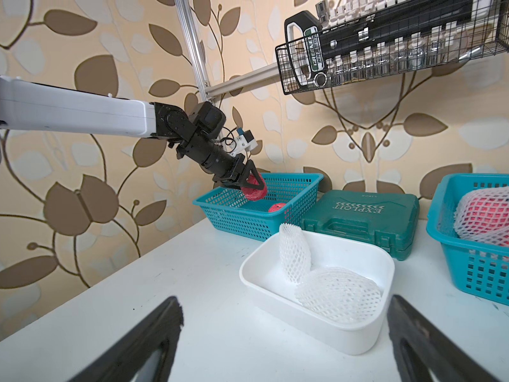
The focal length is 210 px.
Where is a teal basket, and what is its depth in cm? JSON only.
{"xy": [236, 215], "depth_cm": 57.5}
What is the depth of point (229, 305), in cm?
40.7
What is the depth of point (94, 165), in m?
0.605
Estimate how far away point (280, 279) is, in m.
0.440
